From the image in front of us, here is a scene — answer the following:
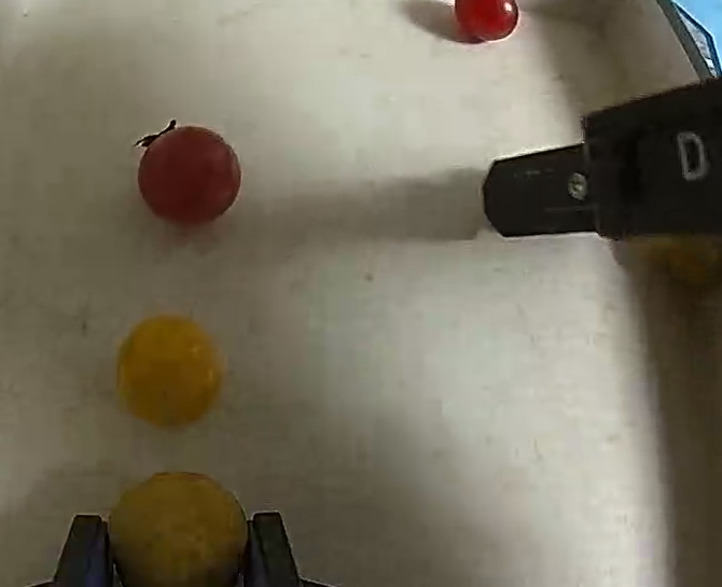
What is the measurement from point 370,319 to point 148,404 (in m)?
0.06

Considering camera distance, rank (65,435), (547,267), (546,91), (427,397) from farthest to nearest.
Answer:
(546,91), (547,267), (427,397), (65,435)

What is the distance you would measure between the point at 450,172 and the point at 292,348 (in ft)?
0.22

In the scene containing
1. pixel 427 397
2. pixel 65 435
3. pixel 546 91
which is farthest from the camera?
pixel 546 91

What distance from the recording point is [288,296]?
0.15 m

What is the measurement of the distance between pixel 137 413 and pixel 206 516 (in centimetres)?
2.8

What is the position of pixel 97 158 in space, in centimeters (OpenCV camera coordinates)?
(-6.4, -3.5, 15.4)

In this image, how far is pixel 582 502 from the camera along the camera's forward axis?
14.4 cm

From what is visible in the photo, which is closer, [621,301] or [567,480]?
[567,480]

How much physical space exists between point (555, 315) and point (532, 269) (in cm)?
1.3

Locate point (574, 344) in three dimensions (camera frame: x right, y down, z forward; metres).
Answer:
(0.055, 0.011, 0.162)

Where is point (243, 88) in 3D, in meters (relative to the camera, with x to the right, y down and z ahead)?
(-0.030, -0.056, 0.173)

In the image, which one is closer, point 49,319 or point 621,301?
point 49,319

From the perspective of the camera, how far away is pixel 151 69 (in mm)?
171

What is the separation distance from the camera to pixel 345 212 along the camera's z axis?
0.16 meters

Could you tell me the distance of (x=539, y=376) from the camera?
15.5 centimetres

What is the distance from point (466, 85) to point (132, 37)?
99mm

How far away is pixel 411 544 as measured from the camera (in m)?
0.13

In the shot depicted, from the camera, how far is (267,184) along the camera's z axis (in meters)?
0.16

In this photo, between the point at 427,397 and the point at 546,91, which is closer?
the point at 427,397

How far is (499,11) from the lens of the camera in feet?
0.63

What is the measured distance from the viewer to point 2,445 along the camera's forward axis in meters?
0.12

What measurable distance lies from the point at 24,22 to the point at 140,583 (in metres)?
0.16
